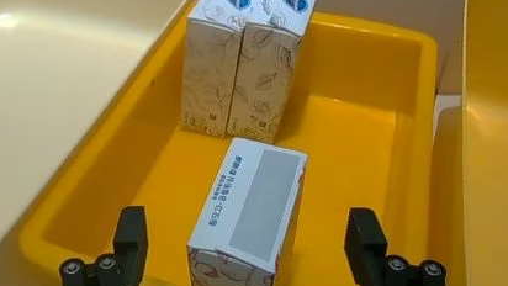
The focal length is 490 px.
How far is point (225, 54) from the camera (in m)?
0.30
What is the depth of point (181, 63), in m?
0.34
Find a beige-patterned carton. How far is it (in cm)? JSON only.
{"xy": [271, 40], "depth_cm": 29.1}
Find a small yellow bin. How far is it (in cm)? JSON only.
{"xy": [359, 107], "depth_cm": 38.2}
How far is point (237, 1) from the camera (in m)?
0.31
